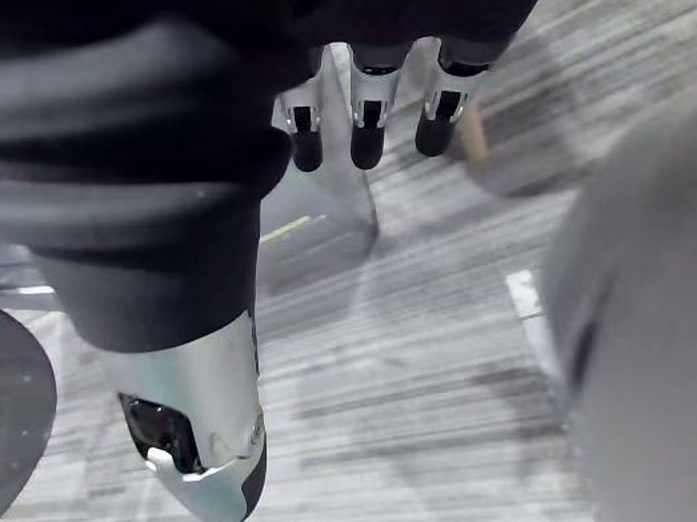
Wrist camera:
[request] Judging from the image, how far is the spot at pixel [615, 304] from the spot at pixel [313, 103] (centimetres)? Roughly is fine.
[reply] ~16 centimetres
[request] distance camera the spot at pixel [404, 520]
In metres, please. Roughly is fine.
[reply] ~0.57 metres
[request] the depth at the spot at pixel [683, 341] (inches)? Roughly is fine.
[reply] ~6 inches
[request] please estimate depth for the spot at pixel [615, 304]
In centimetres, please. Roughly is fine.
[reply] ~19 centimetres
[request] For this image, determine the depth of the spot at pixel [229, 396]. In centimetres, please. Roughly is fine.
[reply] ~8 centimetres
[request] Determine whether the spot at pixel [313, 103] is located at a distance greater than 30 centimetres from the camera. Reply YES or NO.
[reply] NO
